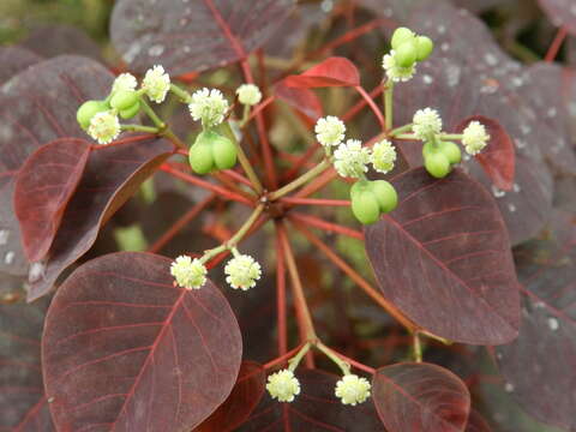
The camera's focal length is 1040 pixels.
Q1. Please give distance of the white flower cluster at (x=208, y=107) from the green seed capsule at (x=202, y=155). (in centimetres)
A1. 0.9 centimetres.

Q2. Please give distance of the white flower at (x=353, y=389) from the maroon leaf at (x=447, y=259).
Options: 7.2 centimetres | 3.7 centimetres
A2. 3.7 centimetres

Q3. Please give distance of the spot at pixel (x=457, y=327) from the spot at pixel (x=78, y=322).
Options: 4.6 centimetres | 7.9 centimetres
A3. 7.9 centimetres

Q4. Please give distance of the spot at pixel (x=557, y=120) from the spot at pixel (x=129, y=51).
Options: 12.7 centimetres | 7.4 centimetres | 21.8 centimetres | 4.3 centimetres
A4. 12.7 centimetres

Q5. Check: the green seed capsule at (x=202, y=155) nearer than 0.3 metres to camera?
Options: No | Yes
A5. Yes

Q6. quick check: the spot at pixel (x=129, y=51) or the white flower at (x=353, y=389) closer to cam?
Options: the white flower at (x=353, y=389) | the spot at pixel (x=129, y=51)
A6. the white flower at (x=353, y=389)

